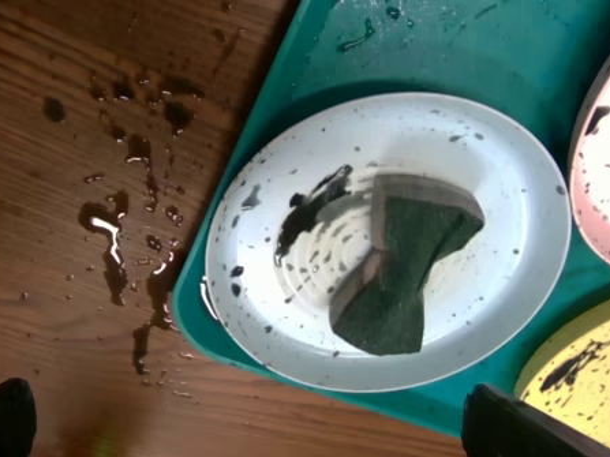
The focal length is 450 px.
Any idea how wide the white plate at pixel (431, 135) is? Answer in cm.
For the white plate at pixel (431, 135), the width is 18.4 centimeters.

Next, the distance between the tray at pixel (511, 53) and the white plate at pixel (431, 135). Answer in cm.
Measured in 3D, the distance from the tray at pixel (511, 53) to the white plate at pixel (431, 135) is 4.6 centimeters.

